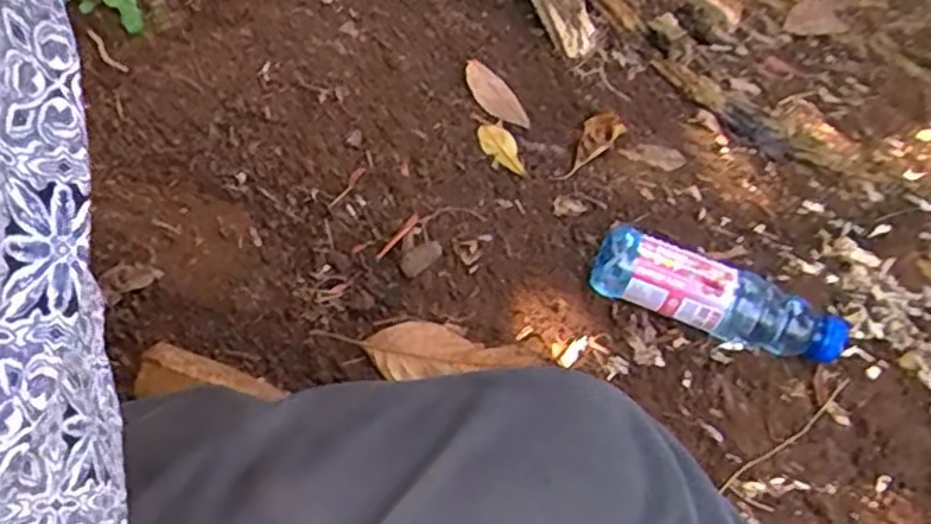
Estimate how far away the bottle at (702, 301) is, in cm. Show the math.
Opposite edges: (595, 254), (846, 347)
True size ≈ 24.4 cm
Size in the image = √((846 − 595)² + (347 − 254)²) = 268 px
Focal length ≈ 810 px
Depth = focal length × true size / size in the image = 810 × 24.4 / 268 = 73.7 cm
